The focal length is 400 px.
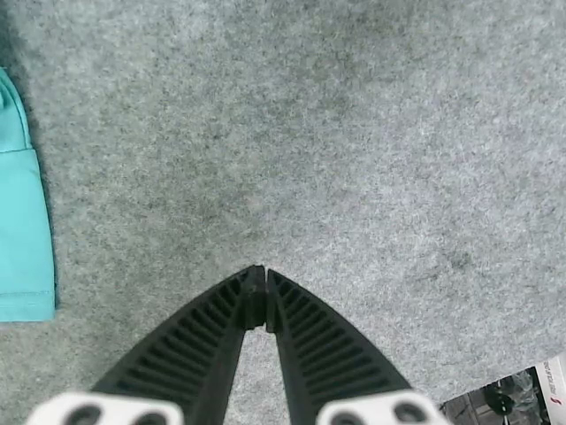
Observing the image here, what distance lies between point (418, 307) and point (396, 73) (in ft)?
0.502

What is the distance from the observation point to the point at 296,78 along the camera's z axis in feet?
0.736

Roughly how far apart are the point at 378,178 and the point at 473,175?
0.061 metres

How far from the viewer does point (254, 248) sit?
0.249 meters

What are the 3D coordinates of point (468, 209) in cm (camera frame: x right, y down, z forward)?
(11.3, -0.2, 25.6)

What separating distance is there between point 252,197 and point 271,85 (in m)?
0.066

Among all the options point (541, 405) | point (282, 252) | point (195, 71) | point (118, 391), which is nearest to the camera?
point (118, 391)

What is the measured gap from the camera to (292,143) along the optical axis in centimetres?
23.4

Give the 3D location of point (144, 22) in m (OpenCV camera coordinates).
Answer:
(-0.077, -0.100, 0.210)

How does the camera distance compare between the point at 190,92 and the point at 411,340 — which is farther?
the point at 411,340

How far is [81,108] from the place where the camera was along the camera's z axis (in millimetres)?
218

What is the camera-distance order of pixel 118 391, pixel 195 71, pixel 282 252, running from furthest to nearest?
pixel 282 252 → pixel 195 71 → pixel 118 391

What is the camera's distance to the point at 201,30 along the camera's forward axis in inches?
8.39

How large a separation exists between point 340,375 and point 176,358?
3.6 centimetres

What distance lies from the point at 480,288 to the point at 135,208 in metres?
0.230

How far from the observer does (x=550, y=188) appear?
0.847 feet

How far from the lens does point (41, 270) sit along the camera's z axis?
0.238 metres

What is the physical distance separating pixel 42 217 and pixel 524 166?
293 mm

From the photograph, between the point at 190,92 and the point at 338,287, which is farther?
the point at 338,287

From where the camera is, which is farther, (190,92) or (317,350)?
(190,92)

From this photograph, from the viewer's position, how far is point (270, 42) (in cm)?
21.8

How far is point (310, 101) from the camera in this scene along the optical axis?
0.228 metres

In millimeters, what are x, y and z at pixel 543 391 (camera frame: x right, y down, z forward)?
(734, 521, 1161)
